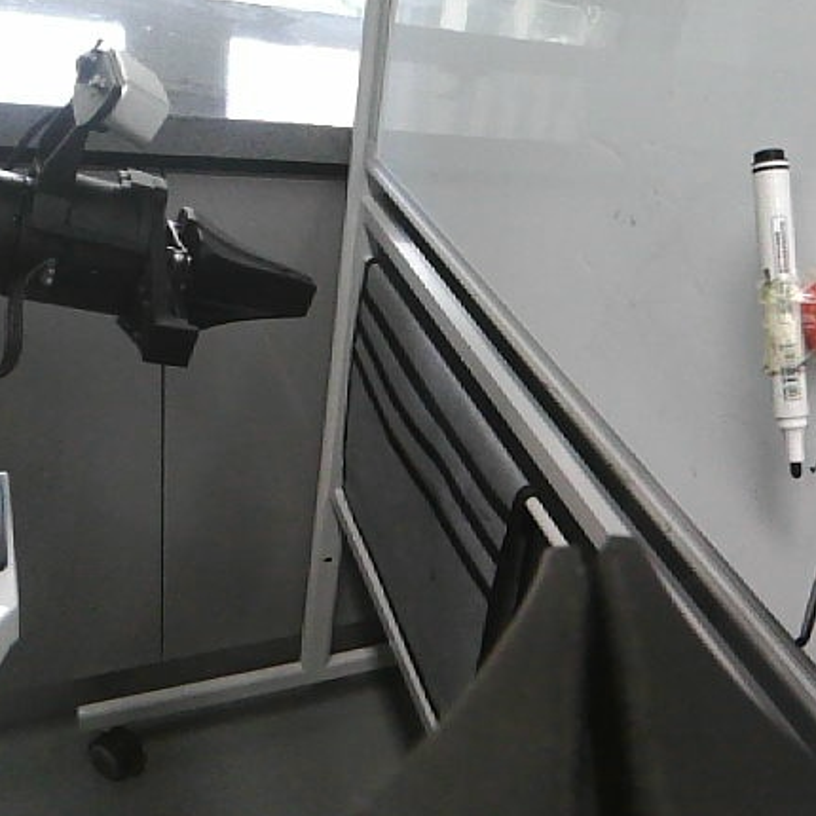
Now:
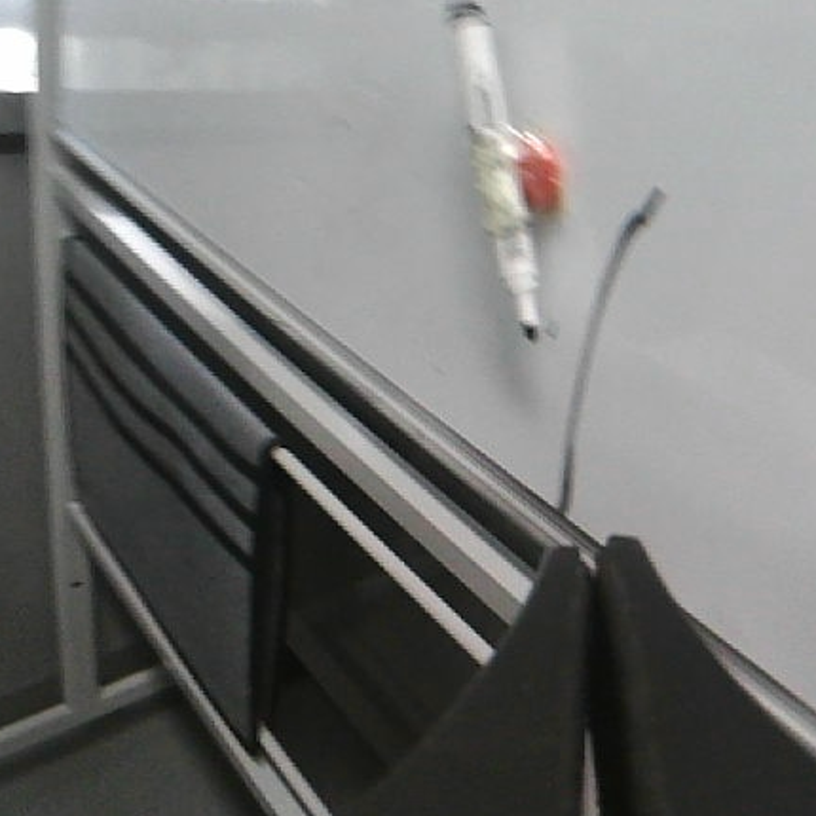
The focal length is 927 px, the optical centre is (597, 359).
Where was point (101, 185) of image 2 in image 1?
[403, 219]
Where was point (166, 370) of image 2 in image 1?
[439, 400]
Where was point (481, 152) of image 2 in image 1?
[772, 295]
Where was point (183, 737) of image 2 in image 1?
[395, 713]
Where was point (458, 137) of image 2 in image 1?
[745, 263]
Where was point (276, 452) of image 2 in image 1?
[529, 501]
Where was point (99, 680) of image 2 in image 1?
[331, 648]
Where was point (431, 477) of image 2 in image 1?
[671, 567]
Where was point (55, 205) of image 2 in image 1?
[362, 227]
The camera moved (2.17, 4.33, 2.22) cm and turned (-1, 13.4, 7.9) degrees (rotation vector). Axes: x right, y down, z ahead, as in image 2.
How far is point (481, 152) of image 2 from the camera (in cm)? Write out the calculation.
Match in image 1: (772, 295)
Lens distortion: small
With the camera's turn undone = (772, 295) rotated by (1, -13.4, -7.9) degrees = (543, 272)
Shift in y = 272 - 152 = 120 px
Pixels from centre = 272 - 359 = -87 px
Depth = (focal length · move down - pixels from centre · move ahead) / shift = (927 · 4.33 - (-87) · 2.22) / 120 = (4013.91 - (-193.14)) / 120 = 4207.05 / 120 = 35.1 cm
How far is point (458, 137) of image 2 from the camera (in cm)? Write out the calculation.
Match in image 1: (745, 263)
Lens distortion: small
With the camera's turn undone = (745, 263) rotated by (1, -13.4, -7.9) degrees = (512, 243)
Shift in y = 243 - 137 = 106 px
Pixels from centre = 243 - 359 = -116 px
Depth = (focal length · move down - pixels from centre · move ahead) / shift = (927 · 4.33 - (-116) · 2.22) / 106 = (4013.91 - (-257.52)) / 106 = 4271.43 / 106 = 40.3 cm
